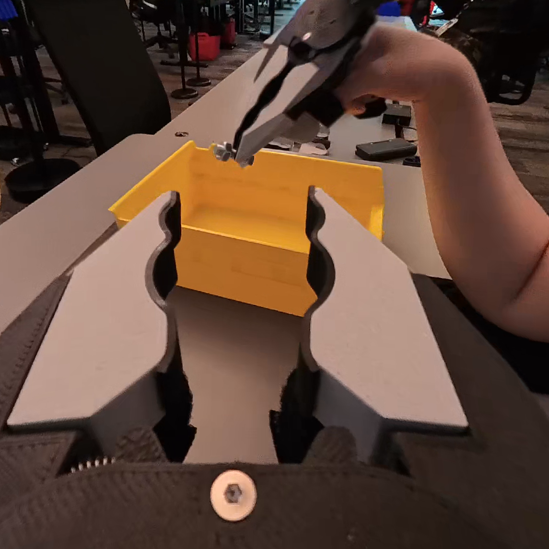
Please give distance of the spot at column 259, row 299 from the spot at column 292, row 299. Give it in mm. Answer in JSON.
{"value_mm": 40}

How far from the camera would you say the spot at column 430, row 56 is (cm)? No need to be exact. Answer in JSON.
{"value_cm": 30}

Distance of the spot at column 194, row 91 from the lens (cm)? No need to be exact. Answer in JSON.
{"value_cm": 324}

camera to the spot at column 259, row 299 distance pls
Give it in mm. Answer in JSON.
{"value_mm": 439}

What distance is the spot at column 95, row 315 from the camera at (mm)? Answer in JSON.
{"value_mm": 81}

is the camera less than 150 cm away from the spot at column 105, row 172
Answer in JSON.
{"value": true}

